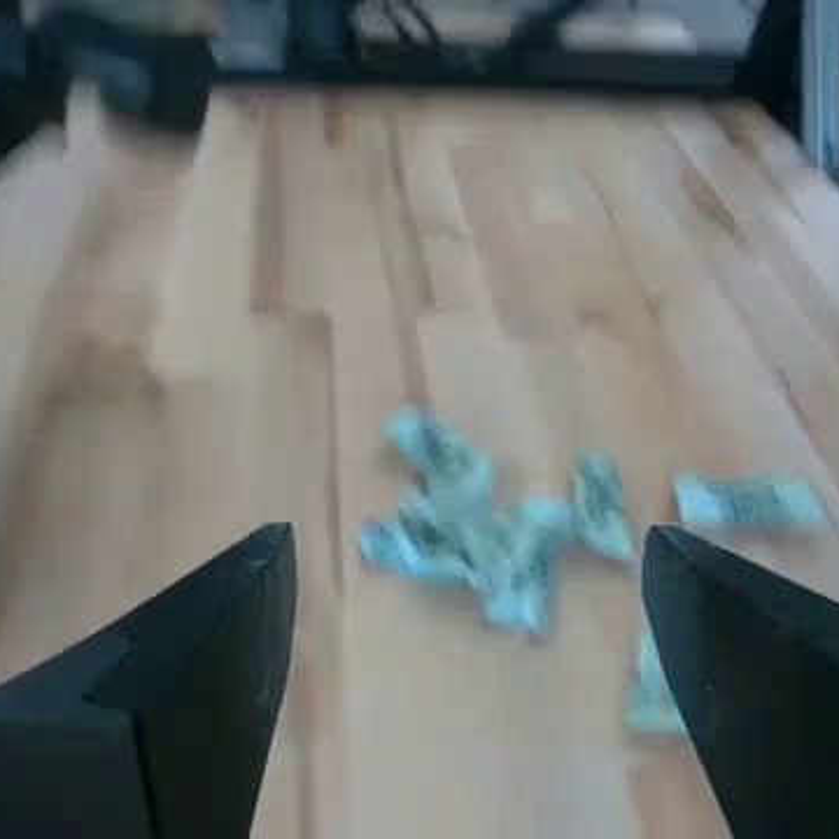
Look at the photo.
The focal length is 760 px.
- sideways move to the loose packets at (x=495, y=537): Right: 24 millimeters
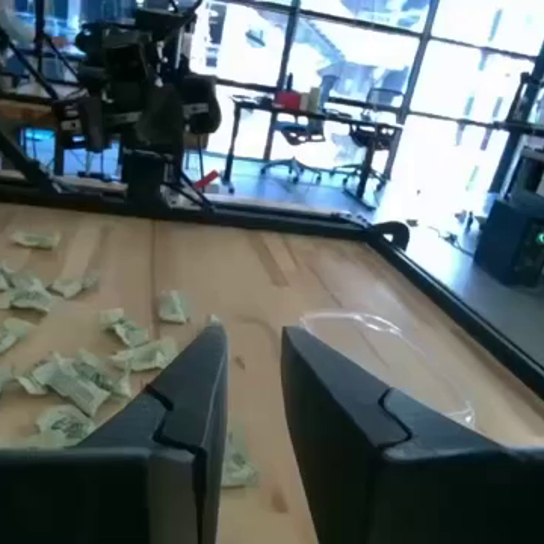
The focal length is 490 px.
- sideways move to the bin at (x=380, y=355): Right: 144 millimeters
